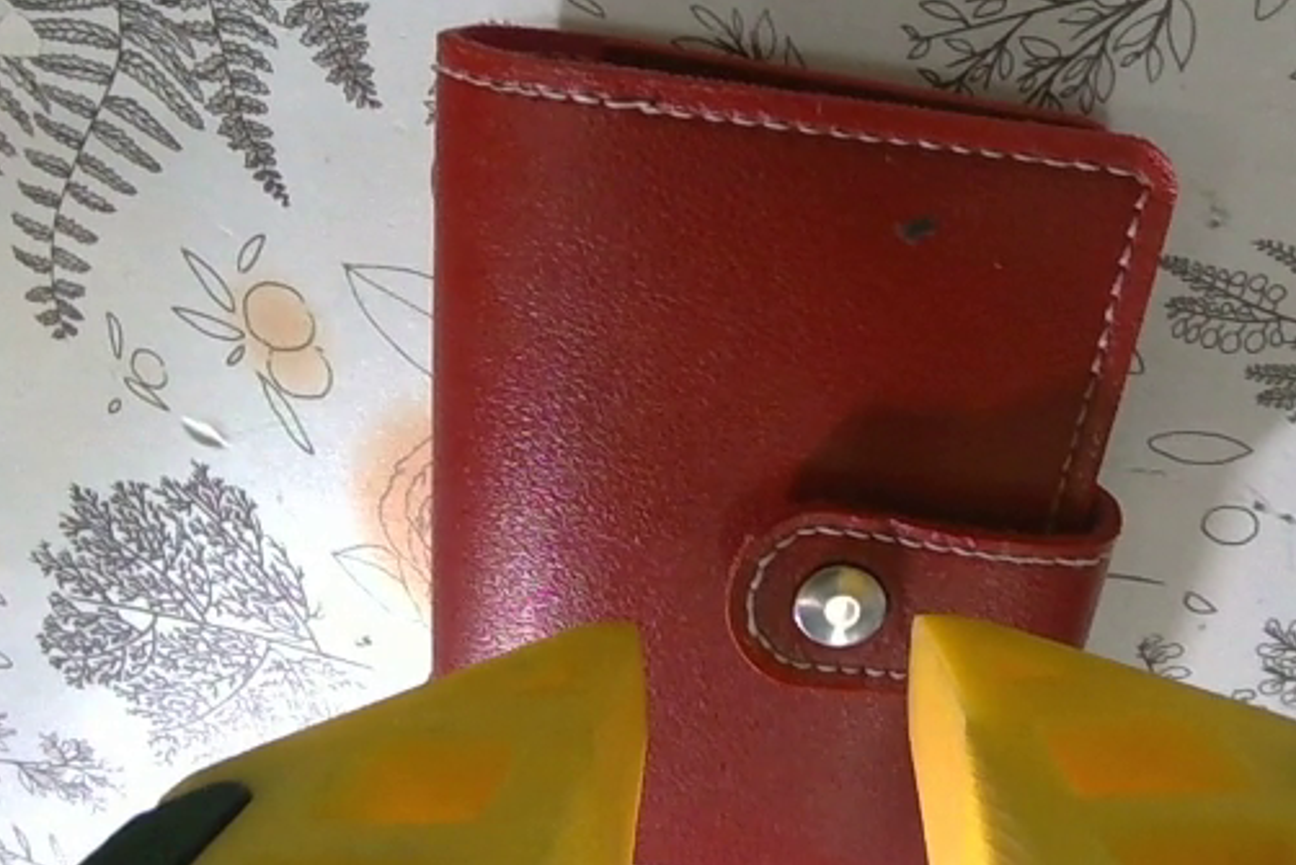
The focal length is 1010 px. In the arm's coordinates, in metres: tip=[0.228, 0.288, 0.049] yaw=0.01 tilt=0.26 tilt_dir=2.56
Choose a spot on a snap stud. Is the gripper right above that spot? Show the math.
Snap stud: at (837, 610)
Spot straight below the gripper: (804, 589)
Offset right in the picture ≈ 0.004 m
Offset up in the picture ≈ -0.002 m
Picture right, in the arm's axes = (cos(yaw), sin(yaw)) = (cos(0.01), sin(0.01)) = (1.000, 0.010)
Picture up, in the arm's axes = (-sin(yaw), cos(yaw)) = (-0.010, 1.000)
Move = offset right × picture right + offset up × picture up = 0.004 × (1.000, 0.010) + (-0.002) × (-0.010, 1.000) = (0.004, -0.002) m
Target = tip + move = (0.228, 0.288) + (0.004, -0.002) = (0.232, 0.286) m
Distance to move = √(0.004² + (-0.002)²) = 0.004 m
Lined up (within 0.02 m)? 0.004 < 0.02, so yes
